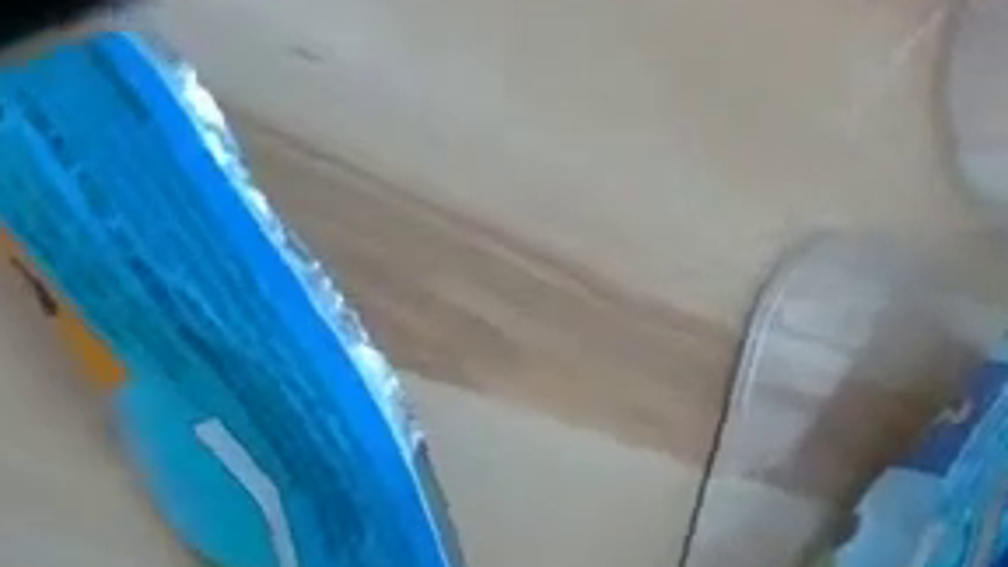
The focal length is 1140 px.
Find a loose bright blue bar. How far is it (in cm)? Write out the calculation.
Position in the image: (194, 372)
Edge pixels: (115, 418), (328, 277)
Size in pixels = √((328 − 115)² + (418 − 277)²) = 255 px
Real size ≈ 3.3 cm
Depth = focal length × real size / size in pixels = 1140 × 3.3 / 255 = 14.8 cm
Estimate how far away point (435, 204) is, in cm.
18.4
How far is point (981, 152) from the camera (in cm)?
25.6
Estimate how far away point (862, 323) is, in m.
0.243
